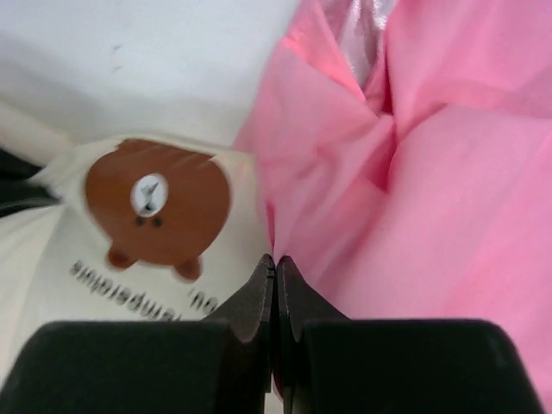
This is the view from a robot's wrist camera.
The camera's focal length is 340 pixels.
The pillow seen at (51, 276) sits 227 millimeters from the camera.
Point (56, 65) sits 290 millimeters from the camera.
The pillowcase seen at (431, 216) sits 180 millimeters from the camera.
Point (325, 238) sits 186 millimeters from the camera.
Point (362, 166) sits 195 millimeters from the camera.
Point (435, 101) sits 205 millimeters from the camera.
